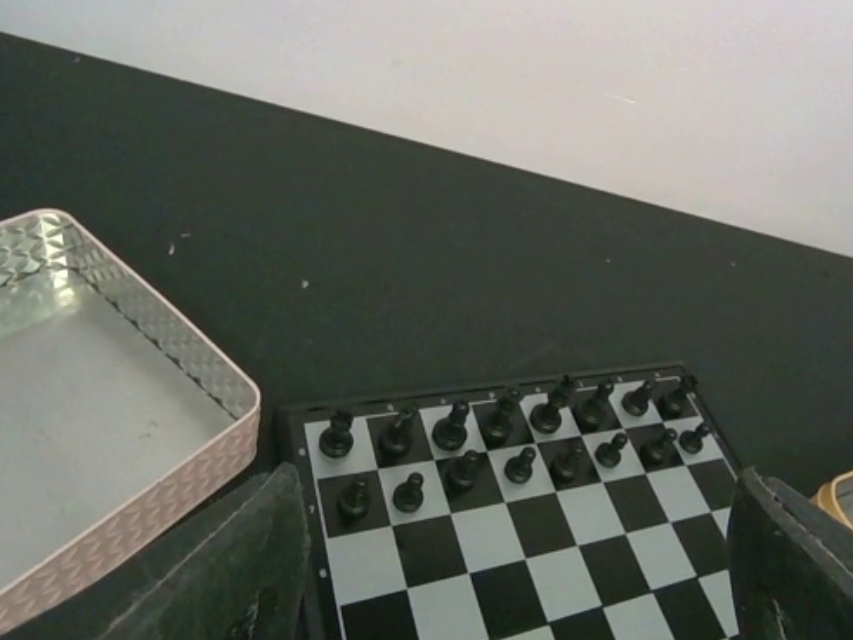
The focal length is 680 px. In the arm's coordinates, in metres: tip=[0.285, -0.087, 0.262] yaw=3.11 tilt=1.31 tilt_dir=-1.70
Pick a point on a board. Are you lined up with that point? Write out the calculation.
Board: pixel (531, 552)
Where the gripper would land, going straight down: below the image
Offset right in the image ≈ 0.086 m
Offset up in the image ≈ 0.118 m
Image right, in the arm's axes = (cos(yaw), sin(yaw)) = (cos(3.11), sin(3.11)) = (-1.000, 0.032)
Image up, in the arm's axes = (-sin(yaw), cos(yaw)) = (-0.032, -1.000)
Move = offset right × image right + offset up × image up = 0.086 × (-1.000, 0.032) + 0.118 × (-0.032, -1.000) = (-0.090, -0.115) m
New position = tip + move = (0.285, -0.087) + (-0.090, -0.115) = (0.195, -0.202) m
Length of the move = √((-0.090)² + (-0.115)²) = 0.146 m
Lined up (within 0.02 m)? 0.146 ≥ 0.02, so no
